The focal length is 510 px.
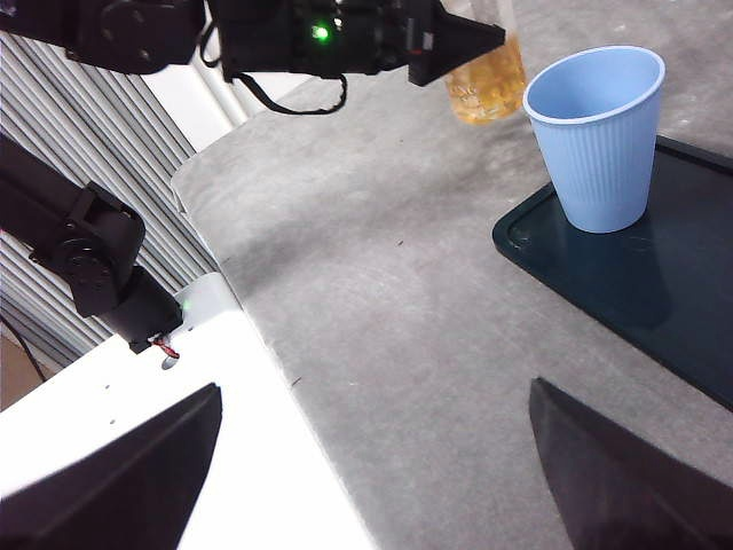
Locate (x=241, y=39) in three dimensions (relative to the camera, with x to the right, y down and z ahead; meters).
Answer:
(-0.085, -0.149, 0.330)

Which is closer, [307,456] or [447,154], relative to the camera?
[307,456]

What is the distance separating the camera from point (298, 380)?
0.399 metres

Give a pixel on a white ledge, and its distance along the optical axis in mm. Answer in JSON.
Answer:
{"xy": [254, 458], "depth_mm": 366}

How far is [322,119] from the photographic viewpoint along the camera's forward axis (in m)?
0.708

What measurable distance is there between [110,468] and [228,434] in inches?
12.89

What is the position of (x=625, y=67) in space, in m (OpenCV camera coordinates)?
(0.161, -0.133, 0.334)

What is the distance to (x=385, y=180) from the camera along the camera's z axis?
543 mm

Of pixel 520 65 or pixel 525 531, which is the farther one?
pixel 520 65

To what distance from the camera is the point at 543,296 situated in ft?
1.187

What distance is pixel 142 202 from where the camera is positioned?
1.135 m

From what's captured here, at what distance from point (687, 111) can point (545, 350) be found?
256mm

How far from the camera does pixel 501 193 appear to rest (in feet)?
1.494

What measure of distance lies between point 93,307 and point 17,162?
5.21 inches

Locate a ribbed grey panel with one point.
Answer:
(103, 139)

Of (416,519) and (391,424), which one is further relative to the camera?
(391,424)

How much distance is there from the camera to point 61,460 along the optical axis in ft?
1.466

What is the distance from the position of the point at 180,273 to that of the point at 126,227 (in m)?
0.874

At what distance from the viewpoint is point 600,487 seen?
90 mm
